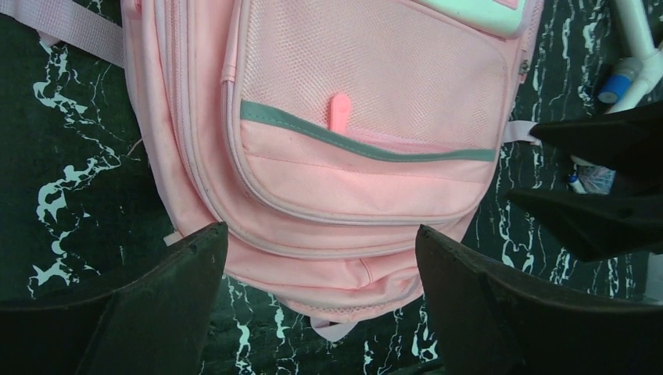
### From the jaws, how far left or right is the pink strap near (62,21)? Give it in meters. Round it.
0.17 m left

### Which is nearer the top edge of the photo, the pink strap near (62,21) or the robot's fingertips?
the pink strap near (62,21)

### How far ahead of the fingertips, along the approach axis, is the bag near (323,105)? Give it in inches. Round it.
about 4 in

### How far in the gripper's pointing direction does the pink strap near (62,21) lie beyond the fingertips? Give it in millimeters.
about 145 mm

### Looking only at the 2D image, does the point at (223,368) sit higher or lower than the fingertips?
lower

